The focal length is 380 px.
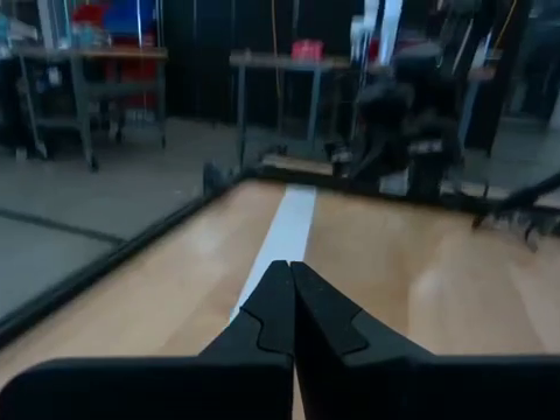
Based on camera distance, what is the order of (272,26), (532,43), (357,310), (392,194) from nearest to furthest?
(357,310), (392,194), (272,26), (532,43)

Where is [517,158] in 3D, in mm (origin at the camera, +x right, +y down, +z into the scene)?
(2331, -509, 3820)

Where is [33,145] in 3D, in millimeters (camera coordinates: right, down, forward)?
(-2223, -583, 3275)

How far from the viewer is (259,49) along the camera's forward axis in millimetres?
4289

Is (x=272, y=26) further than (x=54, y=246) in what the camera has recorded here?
Yes

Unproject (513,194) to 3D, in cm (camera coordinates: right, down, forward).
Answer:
(40.9, -2.7, 68.0)

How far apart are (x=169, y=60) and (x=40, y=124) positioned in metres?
2.082

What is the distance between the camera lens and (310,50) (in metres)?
3.073

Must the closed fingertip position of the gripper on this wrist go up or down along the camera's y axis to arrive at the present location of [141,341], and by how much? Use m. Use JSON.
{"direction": "down", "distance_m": 0.102}

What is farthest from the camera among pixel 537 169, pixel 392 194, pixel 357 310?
pixel 537 169

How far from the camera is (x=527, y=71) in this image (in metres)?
4.704

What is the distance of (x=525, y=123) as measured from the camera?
4853mm

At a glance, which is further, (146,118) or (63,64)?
(146,118)

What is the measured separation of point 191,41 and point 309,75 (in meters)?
1.849

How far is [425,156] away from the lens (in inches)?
19.55

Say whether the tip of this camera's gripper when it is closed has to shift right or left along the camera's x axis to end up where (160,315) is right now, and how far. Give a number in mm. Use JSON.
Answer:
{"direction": "left", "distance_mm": 127}

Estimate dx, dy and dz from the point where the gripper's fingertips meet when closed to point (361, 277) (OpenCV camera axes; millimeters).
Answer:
(97, 64, 369)

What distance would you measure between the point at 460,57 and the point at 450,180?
225mm

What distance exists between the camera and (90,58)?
10.933ft

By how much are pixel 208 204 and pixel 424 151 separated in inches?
14.13

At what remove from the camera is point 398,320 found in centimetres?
40.4

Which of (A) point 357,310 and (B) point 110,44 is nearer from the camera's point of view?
(A) point 357,310

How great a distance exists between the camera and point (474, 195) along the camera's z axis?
71.1 cm

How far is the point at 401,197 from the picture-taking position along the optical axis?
2.422 ft

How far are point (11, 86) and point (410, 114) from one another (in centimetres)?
364.5

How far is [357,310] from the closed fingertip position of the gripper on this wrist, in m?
0.036

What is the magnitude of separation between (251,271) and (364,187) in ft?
1.252
